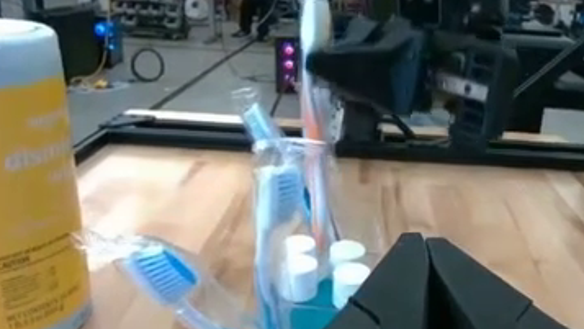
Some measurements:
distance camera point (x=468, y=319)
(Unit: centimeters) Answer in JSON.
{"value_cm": 6.9}

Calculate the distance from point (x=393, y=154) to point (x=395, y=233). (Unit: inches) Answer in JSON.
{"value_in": 9.0}

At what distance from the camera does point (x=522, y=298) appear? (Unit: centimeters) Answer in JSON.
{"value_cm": 7.1}

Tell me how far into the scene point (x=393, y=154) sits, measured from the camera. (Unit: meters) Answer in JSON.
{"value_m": 0.765}

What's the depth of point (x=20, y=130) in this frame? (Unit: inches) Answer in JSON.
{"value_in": 13.7}

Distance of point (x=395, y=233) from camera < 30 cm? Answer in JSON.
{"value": false}

